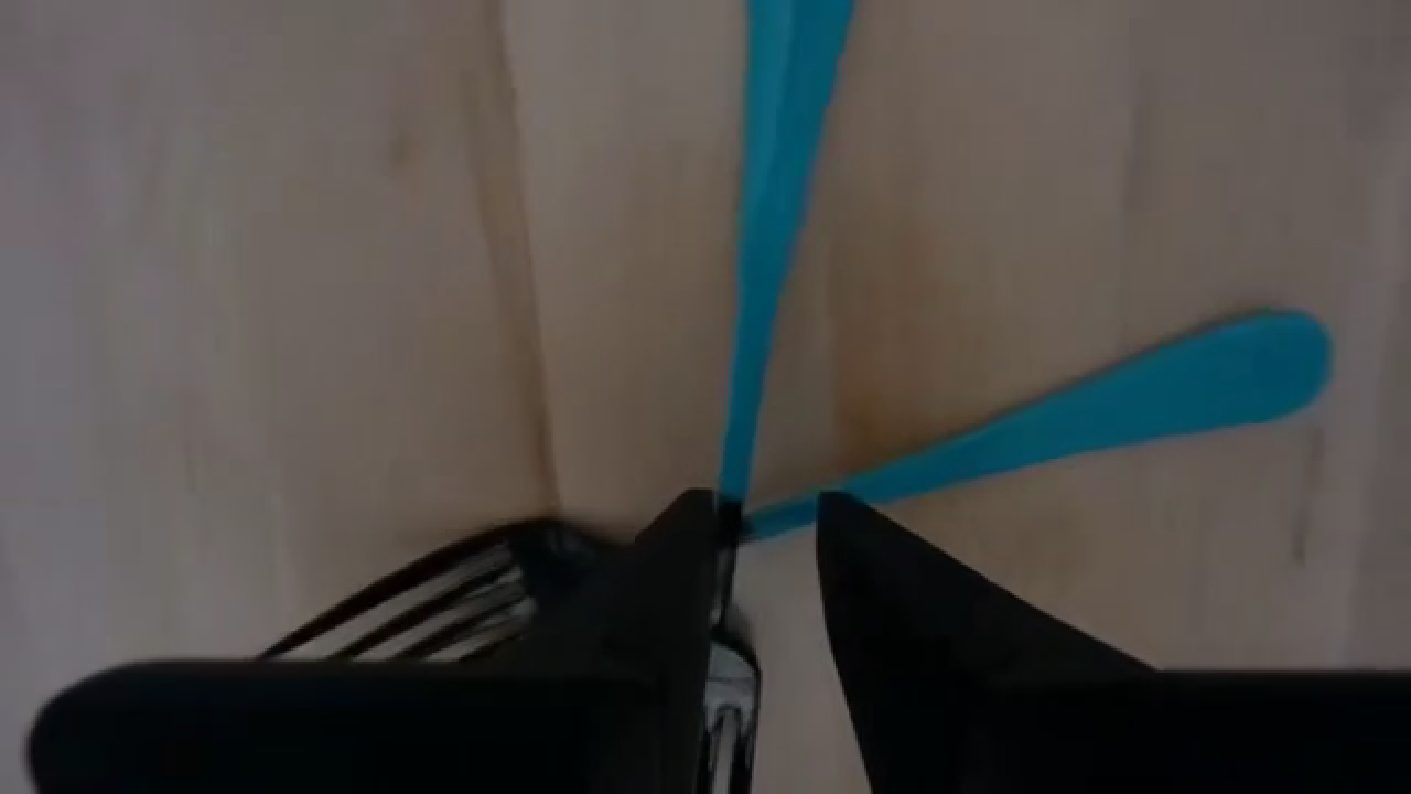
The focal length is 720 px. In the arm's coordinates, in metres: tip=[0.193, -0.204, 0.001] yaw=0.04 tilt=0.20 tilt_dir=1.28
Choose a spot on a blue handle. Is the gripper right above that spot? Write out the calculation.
Blue handle: at (1231, 376)
Where the gripper would land: (764, 502)
Error right in the image ≈ 0.081 m
Error up in the image ≈ 0.022 m
Image right, in the arm's axes = (cos(yaw), sin(yaw)) = (cos(0.04), sin(0.04)) = (0.999, 0.040)
Image up, in the arm's axes = (-sin(yaw), cos(yaw)) = (-0.040, 0.999)
Move = error right × image right + error up × image up = 0.081 × (0.999, 0.040) + 0.022 × (-0.040, 0.999) = (0.080, 0.025) m
Target = tip + move = (0.193, -0.204) + (0.080, 0.025) = (0.273, -0.179) m
Distance to move = √(0.080² + 0.025²) = 0.084 m
Lined up (within 0.02 m)? 0.084 ≥ 0.02, so no
